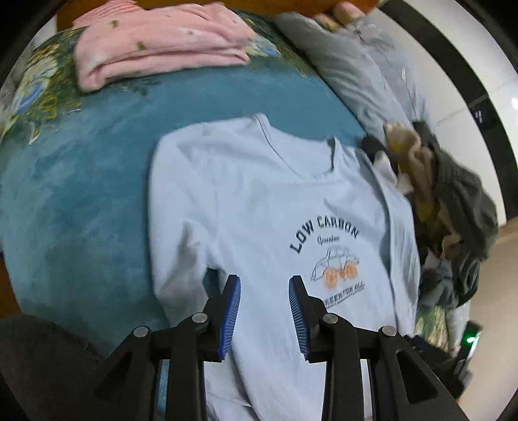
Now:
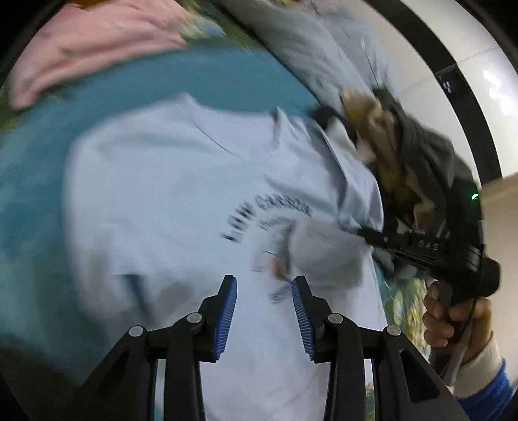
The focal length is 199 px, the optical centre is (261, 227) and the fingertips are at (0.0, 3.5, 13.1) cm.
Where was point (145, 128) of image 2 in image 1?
[223, 137]
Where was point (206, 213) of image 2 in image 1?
[277, 225]
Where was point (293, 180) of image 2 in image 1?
[347, 205]
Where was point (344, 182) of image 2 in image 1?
[388, 212]
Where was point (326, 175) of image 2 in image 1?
[373, 204]
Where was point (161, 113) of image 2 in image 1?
[236, 126]
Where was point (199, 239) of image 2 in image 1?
[271, 246]
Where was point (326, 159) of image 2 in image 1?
[374, 189]
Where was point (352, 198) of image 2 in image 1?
[393, 226]
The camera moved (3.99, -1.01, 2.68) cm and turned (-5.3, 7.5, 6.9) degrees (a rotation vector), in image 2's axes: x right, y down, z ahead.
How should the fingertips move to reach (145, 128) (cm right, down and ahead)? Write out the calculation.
Same point in image 1: (223, 137)
Lens distortion: too large to triangulate
Depth by eye ≈ 16.4 cm
Right of the camera ≈ -12.2 cm
Down from the camera ≈ -10.4 cm
From the fingertips = (right, down, depth) - fingertips = (-12.2, -10.4, 16.4) - (0.0, 3.5, 13.1) = (-12.2, -13.9, 3.3) cm
Between the fingers? no
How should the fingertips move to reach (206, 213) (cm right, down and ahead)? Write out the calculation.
Same point in image 1: (277, 225)
Lens distortion: small
Without the rotation = (277, 225) rotated by (5.3, -7.5, -6.9) degrees = (249, 206)
Disparity in x = 249 - 206 = 43 px
Pixels from centre = 249 - 261 = -12 px
Depth = (focal length × move right - pixels from centre × move ahead) / disparity = (199 × 3.99 - (-12) × 2.68) / 43 = (794.01 - (-32.16)) / 43 = 826.17 / 43 = 19.2 cm
Right of the camera ≈ -5.5 cm
Down from the camera ≈ -1.4 cm
From the fingertips = (right, down, depth) - fingertips = (-5.5, -1.4, 19.2) - (0.0, 3.5, 13.1) = (-5.5, -4.9, 6.1) cm
Between the fingers? no
